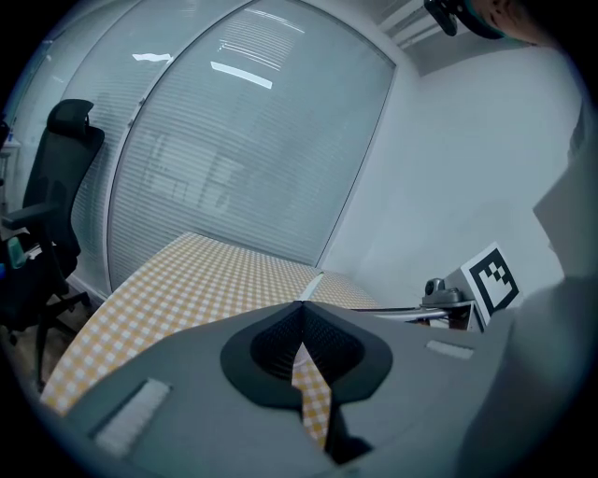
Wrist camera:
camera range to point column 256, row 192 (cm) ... 54.5
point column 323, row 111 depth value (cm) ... 52.7
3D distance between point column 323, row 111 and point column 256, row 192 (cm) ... 50.1
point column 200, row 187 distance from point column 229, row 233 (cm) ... 22.1
